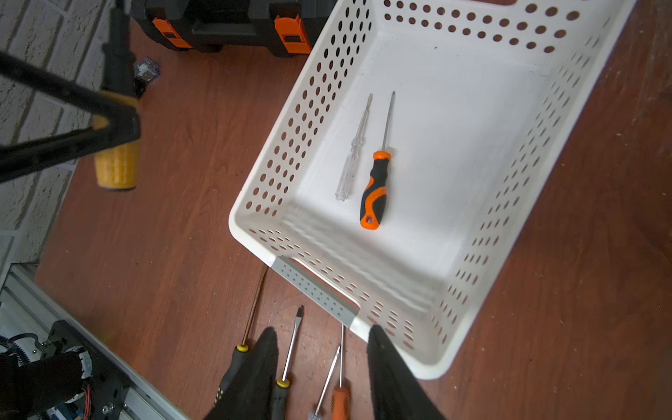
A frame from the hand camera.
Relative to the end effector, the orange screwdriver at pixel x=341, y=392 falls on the right.
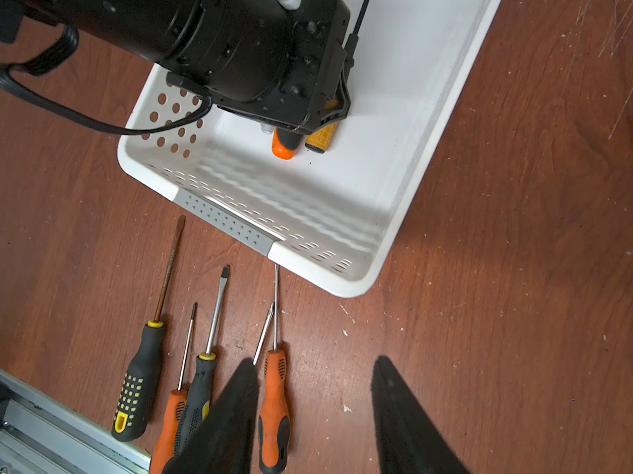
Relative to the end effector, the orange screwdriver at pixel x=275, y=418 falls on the left.
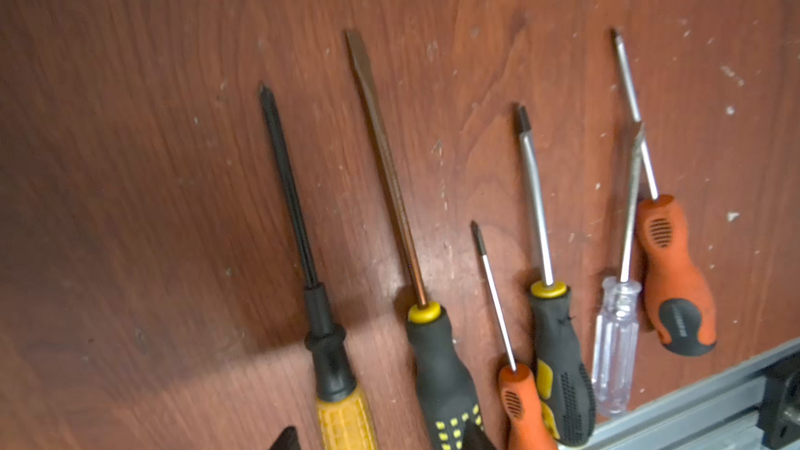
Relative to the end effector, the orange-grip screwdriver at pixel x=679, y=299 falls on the right.
